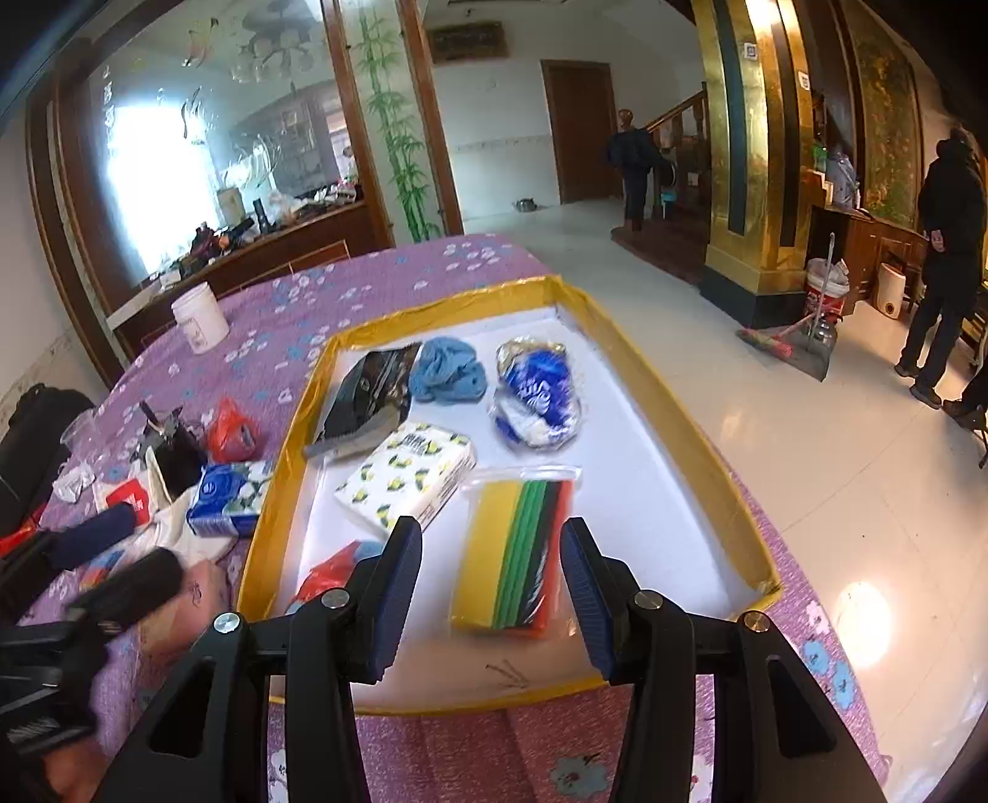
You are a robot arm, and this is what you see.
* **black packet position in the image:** (371, 395)
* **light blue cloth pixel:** (448, 370)
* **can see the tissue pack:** yes
